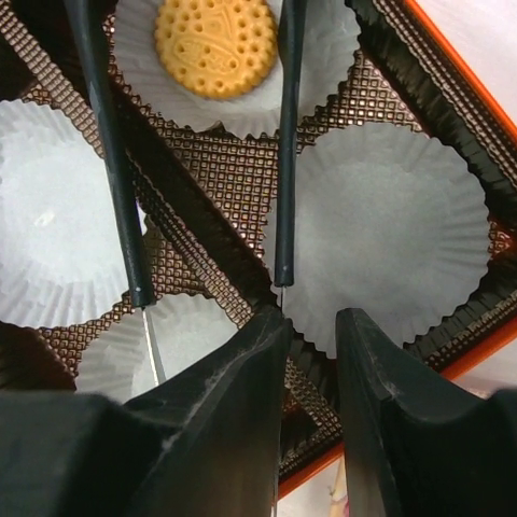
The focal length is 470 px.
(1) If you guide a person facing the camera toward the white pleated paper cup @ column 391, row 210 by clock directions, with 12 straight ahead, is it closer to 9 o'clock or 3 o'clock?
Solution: 9 o'clock
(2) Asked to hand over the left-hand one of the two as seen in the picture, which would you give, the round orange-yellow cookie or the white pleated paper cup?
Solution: the round orange-yellow cookie
